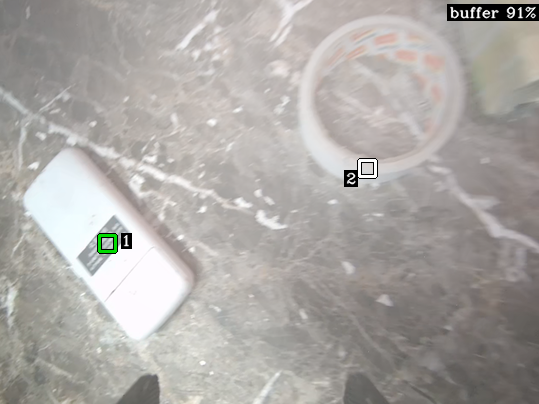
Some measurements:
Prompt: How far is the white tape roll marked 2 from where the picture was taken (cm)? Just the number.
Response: 16.7

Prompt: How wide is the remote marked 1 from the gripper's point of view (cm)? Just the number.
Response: 5.7

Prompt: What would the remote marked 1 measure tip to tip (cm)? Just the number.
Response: 13.3

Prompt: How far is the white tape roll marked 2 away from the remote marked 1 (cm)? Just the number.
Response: 16.9

